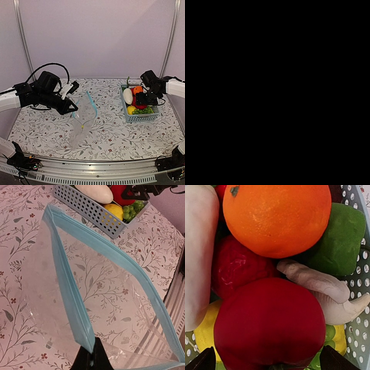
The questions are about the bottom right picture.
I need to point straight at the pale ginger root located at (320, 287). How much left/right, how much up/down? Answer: right by 3cm / up by 5cm
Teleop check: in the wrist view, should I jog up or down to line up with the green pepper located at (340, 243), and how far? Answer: up by 7cm
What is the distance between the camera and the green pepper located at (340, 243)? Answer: 10cm
